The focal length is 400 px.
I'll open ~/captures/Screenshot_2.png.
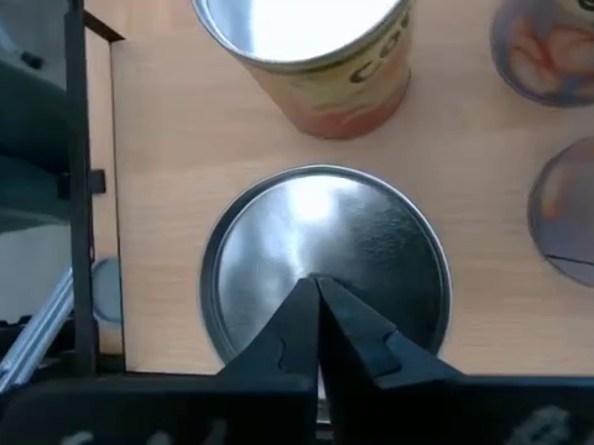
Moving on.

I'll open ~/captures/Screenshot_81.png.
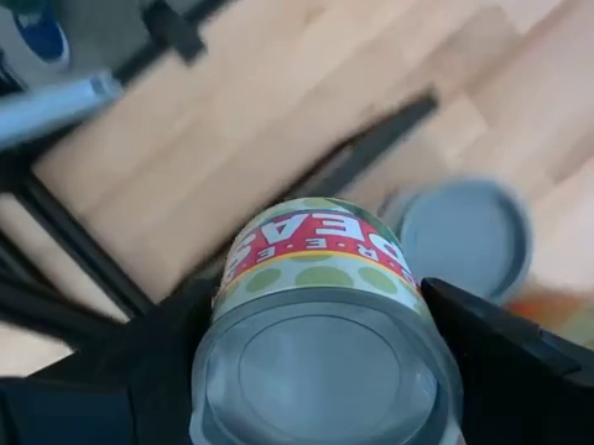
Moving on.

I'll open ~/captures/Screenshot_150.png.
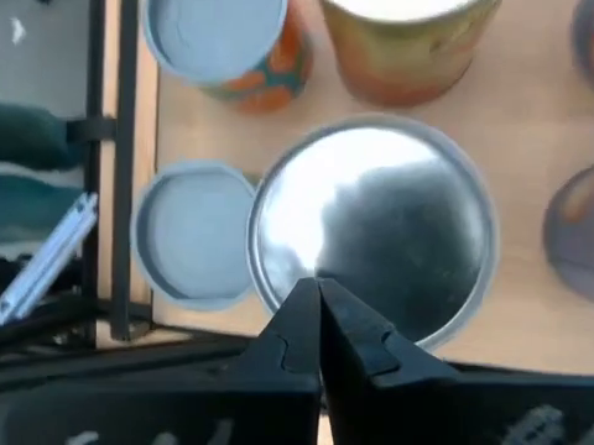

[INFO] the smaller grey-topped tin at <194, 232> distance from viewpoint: 6.7 inches
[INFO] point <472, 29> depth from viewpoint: 5.0 inches
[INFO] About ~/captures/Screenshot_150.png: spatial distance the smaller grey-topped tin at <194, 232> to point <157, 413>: 5.6 inches
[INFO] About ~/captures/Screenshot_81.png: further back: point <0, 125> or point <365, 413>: point <0, 125>
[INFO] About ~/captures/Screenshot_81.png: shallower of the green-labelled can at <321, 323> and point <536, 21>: the green-labelled can at <321, 323>
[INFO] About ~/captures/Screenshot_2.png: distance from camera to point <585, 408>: 1.4 inches
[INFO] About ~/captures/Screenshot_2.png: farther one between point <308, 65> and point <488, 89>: point <488, 89>
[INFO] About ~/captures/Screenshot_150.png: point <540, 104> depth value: 7.5 inches
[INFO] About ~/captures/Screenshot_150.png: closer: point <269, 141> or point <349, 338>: point <349, 338>
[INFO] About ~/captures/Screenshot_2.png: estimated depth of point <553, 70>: 6.3 inches
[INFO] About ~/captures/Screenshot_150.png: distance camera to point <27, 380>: 9.0 inches
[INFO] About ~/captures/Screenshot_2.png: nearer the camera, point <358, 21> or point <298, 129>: point <358, 21>
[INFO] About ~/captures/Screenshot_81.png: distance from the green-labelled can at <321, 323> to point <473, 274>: 4.9 inches
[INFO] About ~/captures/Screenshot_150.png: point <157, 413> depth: 1.4 inches
